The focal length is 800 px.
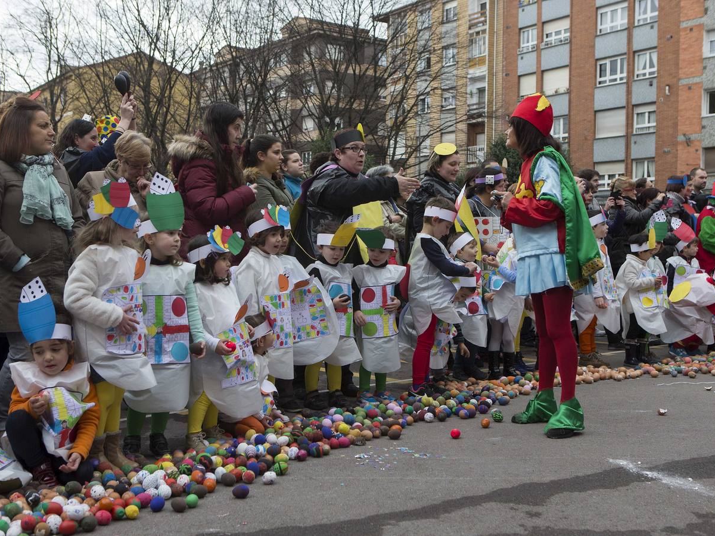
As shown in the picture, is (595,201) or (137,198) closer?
(137,198)

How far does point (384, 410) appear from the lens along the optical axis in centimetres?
610

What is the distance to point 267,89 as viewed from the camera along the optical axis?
79.4 feet

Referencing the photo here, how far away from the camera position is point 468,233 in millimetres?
7363

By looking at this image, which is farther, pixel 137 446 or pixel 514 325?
pixel 514 325

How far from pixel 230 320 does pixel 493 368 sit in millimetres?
3711

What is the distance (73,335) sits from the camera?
183 inches

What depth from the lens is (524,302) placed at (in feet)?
26.6

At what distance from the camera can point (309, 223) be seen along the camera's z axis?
22.4ft

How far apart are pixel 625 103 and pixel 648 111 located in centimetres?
137

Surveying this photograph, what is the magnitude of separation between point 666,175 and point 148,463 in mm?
38151

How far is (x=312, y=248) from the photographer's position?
6.83 meters

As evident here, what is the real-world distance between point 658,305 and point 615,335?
5.69 ft

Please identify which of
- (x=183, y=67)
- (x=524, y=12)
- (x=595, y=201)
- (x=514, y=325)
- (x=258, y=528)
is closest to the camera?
(x=258, y=528)

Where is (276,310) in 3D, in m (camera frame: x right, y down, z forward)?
(-0.60, 0.31, 5.87)

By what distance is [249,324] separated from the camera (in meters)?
5.59

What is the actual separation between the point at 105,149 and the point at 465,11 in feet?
147

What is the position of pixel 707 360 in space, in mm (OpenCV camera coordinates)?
(3994, 1057, 9105)

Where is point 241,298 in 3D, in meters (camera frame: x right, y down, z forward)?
(-0.84, 0.22, 5.72)

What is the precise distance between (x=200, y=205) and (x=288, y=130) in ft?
65.1

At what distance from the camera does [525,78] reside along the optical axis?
45.3m

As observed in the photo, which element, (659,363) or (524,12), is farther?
(524,12)

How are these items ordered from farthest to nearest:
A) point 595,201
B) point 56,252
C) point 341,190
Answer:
point 595,201, point 341,190, point 56,252
